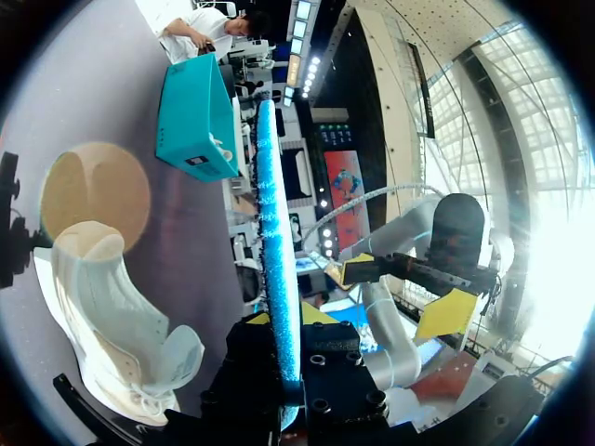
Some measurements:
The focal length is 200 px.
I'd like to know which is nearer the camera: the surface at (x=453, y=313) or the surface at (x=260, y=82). Between the surface at (x=453, y=313) and the surface at (x=260, y=82), the one closer to the camera is the surface at (x=453, y=313).
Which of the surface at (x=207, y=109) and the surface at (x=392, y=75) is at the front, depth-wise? Of the surface at (x=392, y=75) and the surface at (x=207, y=109), the one nearer the lens is the surface at (x=207, y=109).
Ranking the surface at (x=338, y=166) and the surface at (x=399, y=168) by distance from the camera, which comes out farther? Comparing the surface at (x=338, y=166) with the surface at (x=399, y=168), the object at greater depth is the surface at (x=338, y=166).
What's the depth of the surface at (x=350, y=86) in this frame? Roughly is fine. Measured from the camera, the surface at (x=350, y=86) is 5.6 m away.
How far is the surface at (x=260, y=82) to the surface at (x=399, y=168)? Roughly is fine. The 3D distance between the surface at (x=260, y=82) and the surface at (x=399, y=168) comes to 4.8 m.
